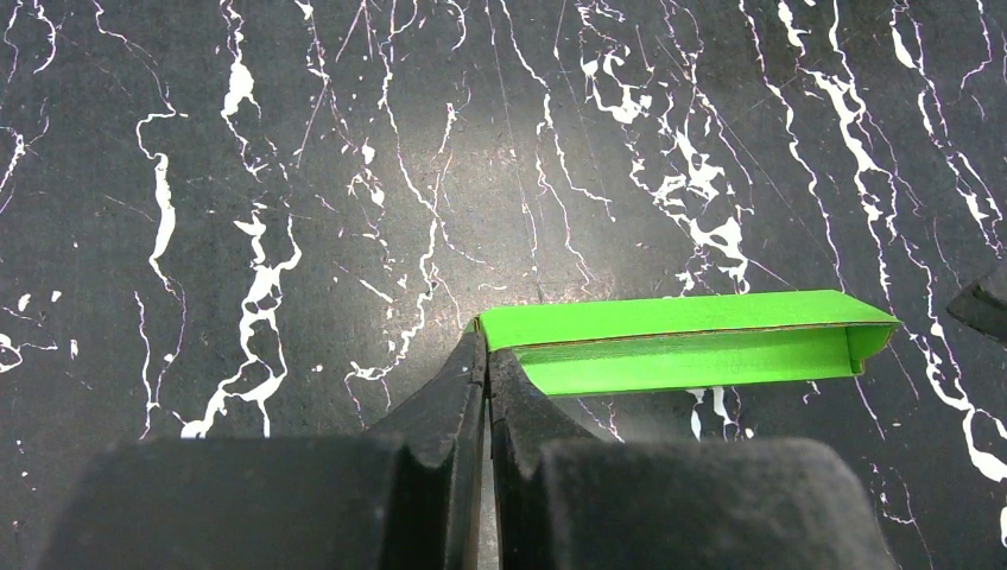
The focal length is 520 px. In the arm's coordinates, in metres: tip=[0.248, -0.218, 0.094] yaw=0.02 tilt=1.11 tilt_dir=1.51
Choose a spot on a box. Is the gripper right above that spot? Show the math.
Box: at (688, 342)
Where the gripper would land: (459, 370)
Offset right in the image ≈ 0.061 m
Offset up in the image ≈ 0.003 m
Image right, in the arm's axes = (cos(yaw), sin(yaw)) = (cos(0.02), sin(0.02)) = (1.000, 0.020)
Image up, in the arm's axes = (-sin(yaw), cos(yaw)) = (-0.020, 1.000)
Move = offset right · image right + offset up · image up = 0.061 · (1.000, 0.020) + 0.003 · (-0.020, 1.000) = (0.061, 0.004) m
New position = tip + move = (0.248, -0.218) + (0.061, 0.004) = (0.309, -0.214) m
Length of the move = √(0.061² + 0.004²) = 0.061 m
Lined up (within 0.02 m)? 0.061 ≥ 0.02, so no
